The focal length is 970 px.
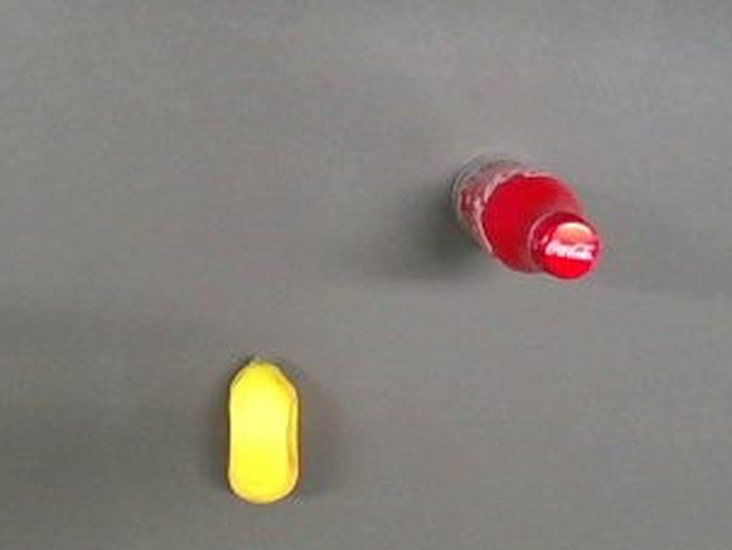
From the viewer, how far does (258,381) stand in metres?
0.585

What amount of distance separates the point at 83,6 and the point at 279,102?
0.415ft

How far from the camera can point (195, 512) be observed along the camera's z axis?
0.639m

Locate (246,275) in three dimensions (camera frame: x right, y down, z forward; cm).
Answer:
(-7.5, 0.0, 60.4)

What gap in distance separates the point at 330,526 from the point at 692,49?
38.5 centimetres

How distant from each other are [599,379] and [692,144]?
0.532ft

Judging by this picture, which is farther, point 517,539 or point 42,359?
point 517,539

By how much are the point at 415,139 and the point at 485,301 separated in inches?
4.45

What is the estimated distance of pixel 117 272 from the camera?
1.967 feet

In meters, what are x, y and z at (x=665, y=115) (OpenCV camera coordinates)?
(0.187, -0.100, 0.596)

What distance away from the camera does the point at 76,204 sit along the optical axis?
0.589 m

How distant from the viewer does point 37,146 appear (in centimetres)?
58.1

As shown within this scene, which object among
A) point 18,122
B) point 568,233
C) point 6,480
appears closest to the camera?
point 568,233

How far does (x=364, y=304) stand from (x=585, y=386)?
0.513 ft

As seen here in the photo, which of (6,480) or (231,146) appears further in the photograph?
(6,480)

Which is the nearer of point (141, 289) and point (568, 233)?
point (568, 233)

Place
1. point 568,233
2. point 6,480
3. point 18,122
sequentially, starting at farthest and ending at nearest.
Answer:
point 6,480 > point 18,122 > point 568,233

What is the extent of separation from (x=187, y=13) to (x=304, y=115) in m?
0.091

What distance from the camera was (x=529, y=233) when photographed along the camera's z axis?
1.503 ft

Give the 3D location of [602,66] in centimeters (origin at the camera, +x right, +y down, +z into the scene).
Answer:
(14.6, -12.9, 58.9)

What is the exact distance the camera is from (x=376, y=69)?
0.582 meters

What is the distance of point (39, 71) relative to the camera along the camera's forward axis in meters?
0.572

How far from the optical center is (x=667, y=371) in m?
0.632
